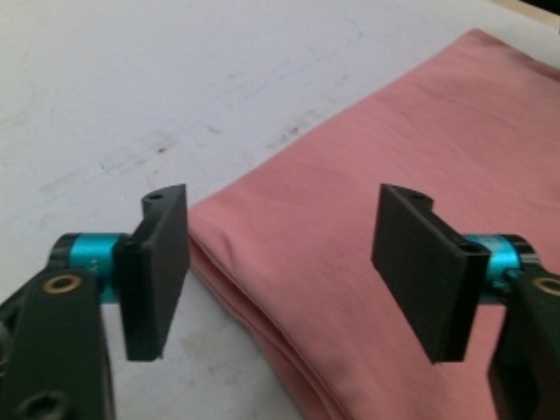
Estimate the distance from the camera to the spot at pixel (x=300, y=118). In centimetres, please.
22.8 cm.
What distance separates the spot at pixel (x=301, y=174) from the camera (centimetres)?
19.5 cm.
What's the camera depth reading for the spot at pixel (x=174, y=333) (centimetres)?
13.1 cm.
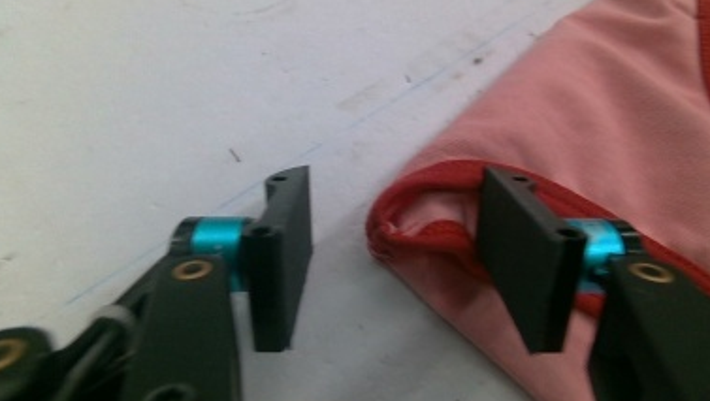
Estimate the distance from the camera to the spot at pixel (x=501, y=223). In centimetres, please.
8.5 cm.
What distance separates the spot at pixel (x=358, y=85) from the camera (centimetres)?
14.0 cm.
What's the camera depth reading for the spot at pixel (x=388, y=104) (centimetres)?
13.7 cm.
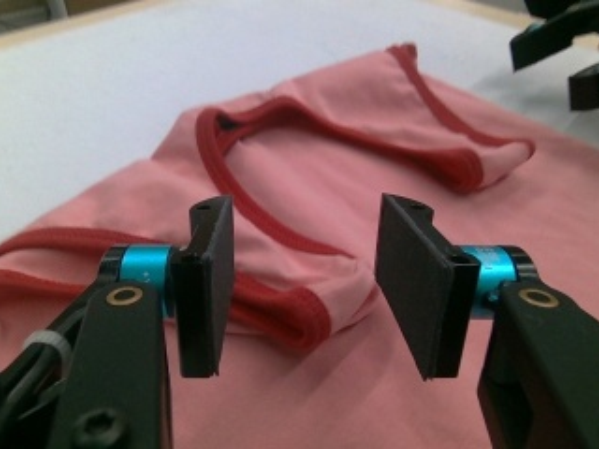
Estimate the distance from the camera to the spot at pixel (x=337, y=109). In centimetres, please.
25.2 cm.
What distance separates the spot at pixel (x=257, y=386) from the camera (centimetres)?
14.1 cm.
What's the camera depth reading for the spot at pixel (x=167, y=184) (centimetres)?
18.4 cm.
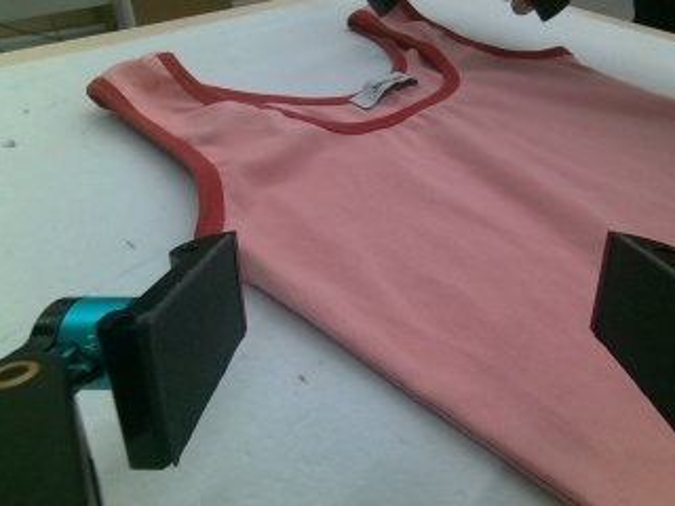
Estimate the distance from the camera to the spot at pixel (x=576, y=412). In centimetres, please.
13.3 cm.
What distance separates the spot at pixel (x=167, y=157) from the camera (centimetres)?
22.7 cm.
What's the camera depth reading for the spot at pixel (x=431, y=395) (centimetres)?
13.6 cm.
